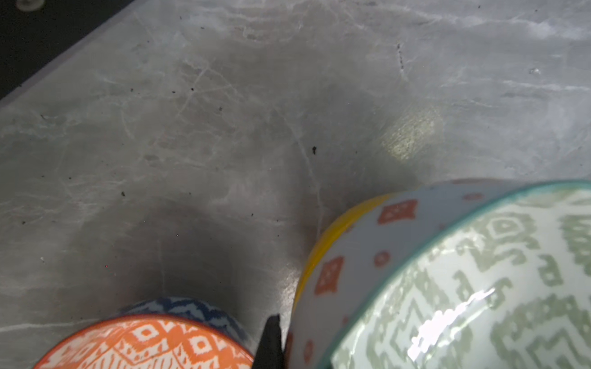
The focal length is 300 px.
The green bowl located at <502, 317> has a depth from the camera of 12.5 cm.
The point at <112, 123> has a depth from the camera of 16.2 cm.
The point at <524, 231> has a depth from the camera of 10.8 cm.
